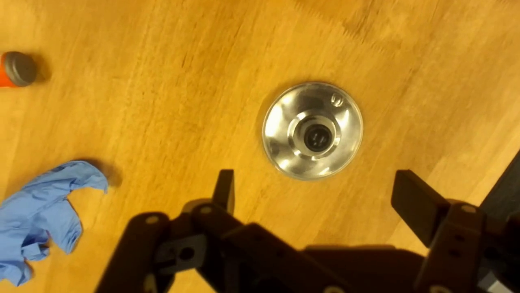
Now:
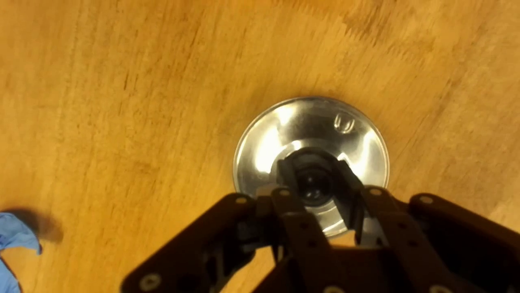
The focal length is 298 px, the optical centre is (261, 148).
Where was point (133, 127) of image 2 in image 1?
[186, 96]
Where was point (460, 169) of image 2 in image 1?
[416, 131]
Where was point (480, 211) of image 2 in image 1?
[429, 163]
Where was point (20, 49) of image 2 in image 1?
[103, 32]
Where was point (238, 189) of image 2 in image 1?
[263, 145]
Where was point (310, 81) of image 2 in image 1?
[317, 66]
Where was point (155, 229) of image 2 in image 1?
[196, 175]
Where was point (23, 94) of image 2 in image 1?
[102, 67]
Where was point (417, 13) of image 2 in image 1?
[391, 22]
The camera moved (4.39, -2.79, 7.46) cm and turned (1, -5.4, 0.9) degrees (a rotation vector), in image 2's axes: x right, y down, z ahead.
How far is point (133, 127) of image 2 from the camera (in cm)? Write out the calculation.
In image 1: (186, 96)
Lens distortion: small
Corrected for the turn = (186, 96) rotated by (-1, 5.4, -0.9) degrees = (215, 103)
Shift in x = 215 - 133 = 82 px
Pixels from centre = 215 - 261 = -46 px
Depth = (focal length * move right - pixels from centre * move ahead) / shift = (298 * 4.39 - (-46) * 7.46) / 82 = (1308.22 - (-343.16)) / 82 = 1651.38 / 82 = 20.1 cm
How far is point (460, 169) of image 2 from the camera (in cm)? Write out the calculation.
In image 1: (416, 131)
Lens distortion: small
Corrected for the turn = (416, 131) rotated by (-1, 5.4, -0.9) degrees = (453, 133)
Shift in y = 133 - 169 = -36 px
Pixels from centre = 133 - 148 = -15 px
Depth = (focal length * move down - pixels from centre * move ahead) / shift = (298 * (-2.79) - (-15) * 7.46) / (-36) = (-831.42 - (-111.9)) / (-36) = -719.52 / (-36) = 20.0 cm
